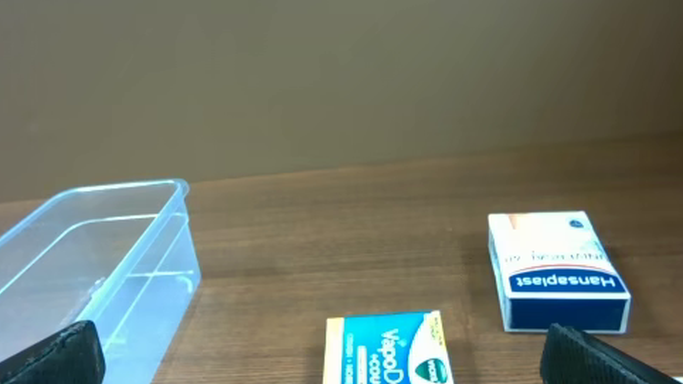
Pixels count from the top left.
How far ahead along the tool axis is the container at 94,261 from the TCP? 294 mm
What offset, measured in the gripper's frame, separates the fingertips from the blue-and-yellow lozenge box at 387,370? right: 31 mm, then down: 152 mm, then forward: 133 mm
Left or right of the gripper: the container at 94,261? left
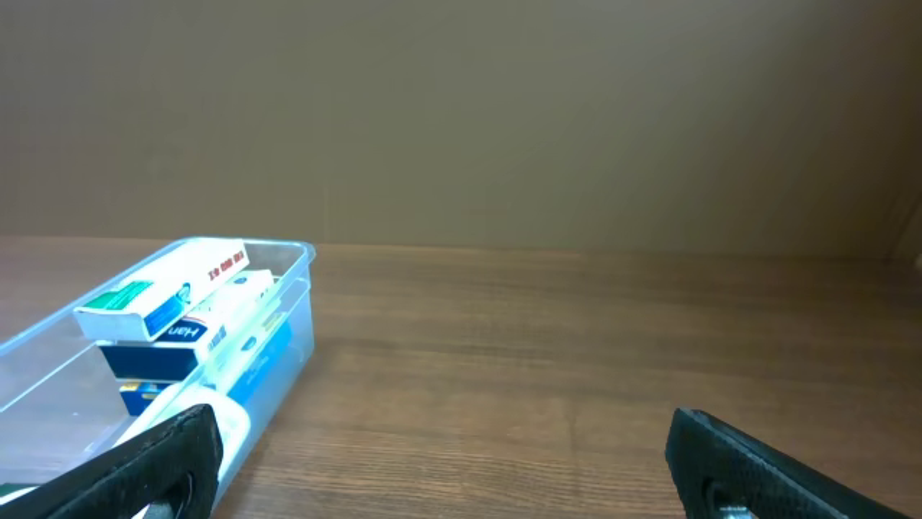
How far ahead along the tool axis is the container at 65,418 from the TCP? 159 mm
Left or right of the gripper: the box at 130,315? left
